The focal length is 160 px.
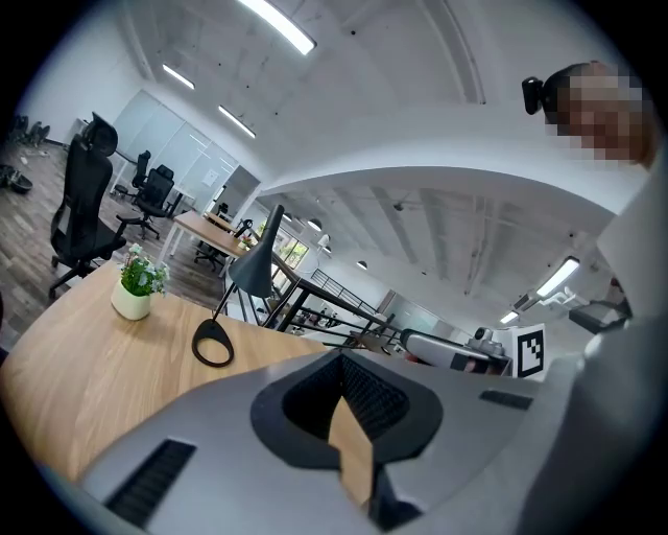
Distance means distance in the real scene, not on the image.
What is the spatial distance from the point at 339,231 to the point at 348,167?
470.6 cm

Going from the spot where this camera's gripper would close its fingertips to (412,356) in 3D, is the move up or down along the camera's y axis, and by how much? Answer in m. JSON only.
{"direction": "down", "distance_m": 0.051}

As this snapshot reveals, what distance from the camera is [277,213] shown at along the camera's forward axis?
504mm

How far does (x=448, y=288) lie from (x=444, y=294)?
0.25m

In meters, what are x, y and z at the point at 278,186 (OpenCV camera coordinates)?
(-1.358, -1.957, 3.363)

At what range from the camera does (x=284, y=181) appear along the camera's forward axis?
326.2 centimetres

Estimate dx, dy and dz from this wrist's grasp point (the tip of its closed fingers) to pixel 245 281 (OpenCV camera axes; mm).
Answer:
(-241, -20, 266)

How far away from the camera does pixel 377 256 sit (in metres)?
6.37

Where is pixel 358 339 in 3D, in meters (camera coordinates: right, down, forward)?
(0.301, 0.918, 1.942)

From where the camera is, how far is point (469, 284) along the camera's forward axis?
4021mm

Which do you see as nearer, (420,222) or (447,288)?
(420,222)

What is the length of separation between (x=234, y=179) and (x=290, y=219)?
254.6cm

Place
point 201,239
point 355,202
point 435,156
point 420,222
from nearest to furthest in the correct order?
point 435,156
point 201,239
point 420,222
point 355,202

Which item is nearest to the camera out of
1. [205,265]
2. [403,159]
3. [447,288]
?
[403,159]

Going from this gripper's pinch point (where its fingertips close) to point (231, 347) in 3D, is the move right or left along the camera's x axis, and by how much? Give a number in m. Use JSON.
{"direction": "left", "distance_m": 0.385}

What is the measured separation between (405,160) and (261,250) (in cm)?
131.5

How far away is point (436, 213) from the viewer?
2800mm

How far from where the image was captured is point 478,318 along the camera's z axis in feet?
14.00

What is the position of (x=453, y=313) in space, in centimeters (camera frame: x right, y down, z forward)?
(424.6, 162.6, 477.3)

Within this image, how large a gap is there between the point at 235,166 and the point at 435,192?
5306 mm

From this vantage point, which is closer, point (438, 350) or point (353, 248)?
point (438, 350)

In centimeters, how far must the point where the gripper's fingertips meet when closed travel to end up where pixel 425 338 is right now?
11.1

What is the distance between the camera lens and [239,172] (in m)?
4.04

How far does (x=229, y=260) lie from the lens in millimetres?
2722

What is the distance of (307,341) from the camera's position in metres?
0.93

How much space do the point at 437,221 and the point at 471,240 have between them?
2.734ft

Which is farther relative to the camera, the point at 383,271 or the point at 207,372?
the point at 383,271
